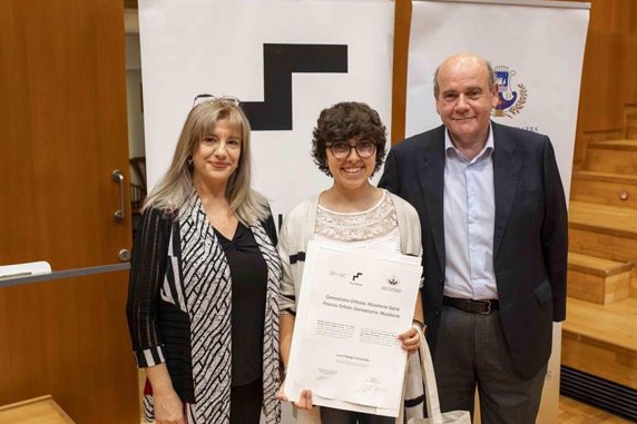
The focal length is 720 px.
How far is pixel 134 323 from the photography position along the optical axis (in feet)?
5.26

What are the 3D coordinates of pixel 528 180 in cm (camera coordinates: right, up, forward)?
(57, 8, 193)

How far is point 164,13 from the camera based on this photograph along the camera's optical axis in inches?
88.3

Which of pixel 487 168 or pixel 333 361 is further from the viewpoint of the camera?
pixel 487 168

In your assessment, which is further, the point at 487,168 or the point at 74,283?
the point at 74,283

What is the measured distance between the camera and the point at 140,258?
5.21 feet

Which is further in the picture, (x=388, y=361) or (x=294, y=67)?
(x=294, y=67)

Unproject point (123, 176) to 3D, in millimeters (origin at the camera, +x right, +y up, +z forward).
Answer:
(-816, 149, 3003)

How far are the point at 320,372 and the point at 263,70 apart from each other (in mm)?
1146

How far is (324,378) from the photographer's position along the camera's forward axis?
64.3 inches

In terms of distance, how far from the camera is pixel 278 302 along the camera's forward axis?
5.51 ft

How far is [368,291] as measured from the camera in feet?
5.32

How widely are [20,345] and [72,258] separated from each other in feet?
1.31

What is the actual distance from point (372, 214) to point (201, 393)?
570 millimetres

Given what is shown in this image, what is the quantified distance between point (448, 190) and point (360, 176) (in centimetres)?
39

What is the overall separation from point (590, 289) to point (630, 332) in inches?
18.0

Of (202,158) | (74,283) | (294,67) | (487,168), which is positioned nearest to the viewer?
(202,158)

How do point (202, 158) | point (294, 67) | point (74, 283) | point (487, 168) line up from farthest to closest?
point (74, 283)
point (294, 67)
point (487, 168)
point (202, 158)

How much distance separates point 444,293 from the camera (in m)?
1.96

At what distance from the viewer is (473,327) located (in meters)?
1.94

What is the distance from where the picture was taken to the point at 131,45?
7.19 m

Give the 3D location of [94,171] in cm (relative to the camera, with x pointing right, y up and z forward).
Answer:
(-92, 16, 295)

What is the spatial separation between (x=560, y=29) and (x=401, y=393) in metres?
1.71
